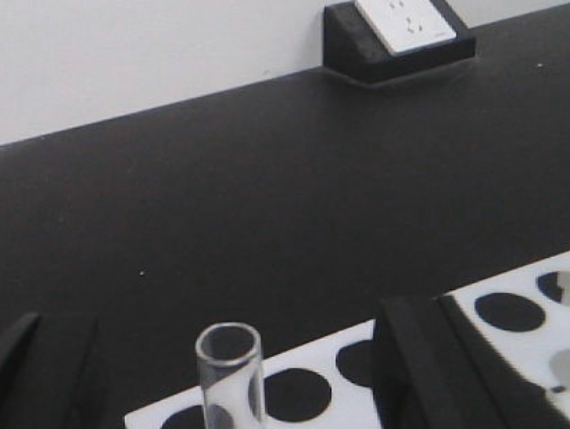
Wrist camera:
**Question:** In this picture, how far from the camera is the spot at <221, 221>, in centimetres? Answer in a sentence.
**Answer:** The spot at <221, 221> lies at roughly 49.1 cm from the camera.

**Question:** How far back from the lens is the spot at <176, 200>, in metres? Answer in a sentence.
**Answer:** Measured from the camera, the spot at <176, 200> is 0.520 m away.

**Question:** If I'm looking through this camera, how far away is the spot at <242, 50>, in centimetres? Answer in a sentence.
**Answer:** From the lens, the spot at <242, 50> is about 71.8 cm away.

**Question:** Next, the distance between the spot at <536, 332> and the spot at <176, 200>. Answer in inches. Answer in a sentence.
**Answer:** The direct distance between the spot at <536, 332> and the spot at <176, 200> works out to 13.0 in.

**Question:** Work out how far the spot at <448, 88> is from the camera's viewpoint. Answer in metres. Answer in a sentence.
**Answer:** The z-distance from the camera to the spot at <448, 88> is 0.701 m.

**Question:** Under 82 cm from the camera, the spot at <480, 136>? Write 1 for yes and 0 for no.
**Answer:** 1

